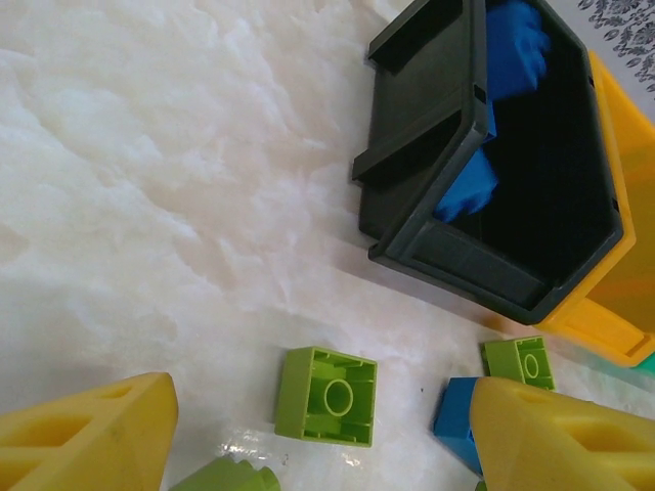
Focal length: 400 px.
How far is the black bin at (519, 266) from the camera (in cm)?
22.1
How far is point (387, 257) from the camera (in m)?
0.172
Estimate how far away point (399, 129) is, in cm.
20.0
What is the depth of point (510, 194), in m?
0.261
